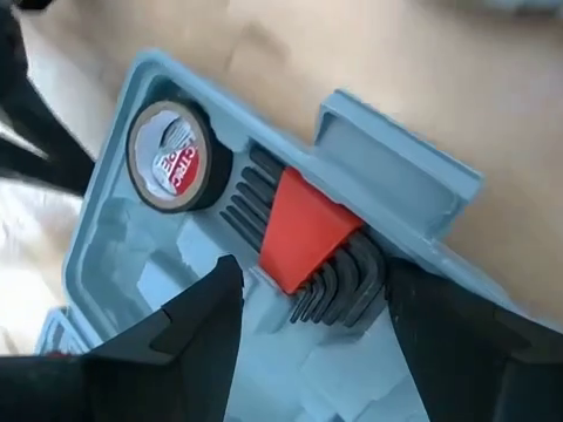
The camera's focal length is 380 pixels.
**Checking: how far is the spot at (298, 349) from the spot at (70, 324)? Give it in millimetres.**
around 121 millimetres

**Is the spot at (72, 126) more than 300 millimetres from where the picture was taken? Answer yes or no.**
no

**What depth would a depth sensor at the camera report for the spot at (162, 230)? Give it in millimetres.**
around 163 millimetres

**What's the camera depth reading for the spot at (268, 39)? Give it in millimetres.**
around 135 millimetres

**Order the spot at (70, 324) and the spot at (298, 349) by distance to the camera: which is closest?**
the spot at (298, 349)

**Checking: how far is the spot at (306, 20) from my camera right now? Give it in millimetres.**
around 127 millimetres

**What's the depth of the spot at (155, 290) in this frame? Give it in millimetres.**
around 159 millimetres

**What's the 3D distance the spot at (306, 20) to the spot at (268, 39)? Give it in millimetres.**
around 16 millimetres

